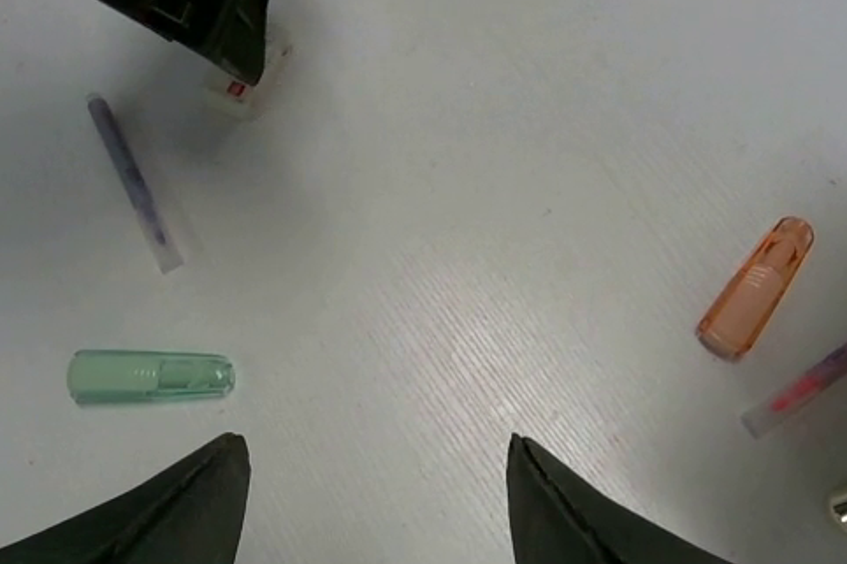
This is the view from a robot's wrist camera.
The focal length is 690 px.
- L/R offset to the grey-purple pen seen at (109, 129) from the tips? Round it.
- 17 centimetres to the left
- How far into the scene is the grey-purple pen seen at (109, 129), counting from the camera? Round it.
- 40 centimetres
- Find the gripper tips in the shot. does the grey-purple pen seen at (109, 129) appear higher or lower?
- higher
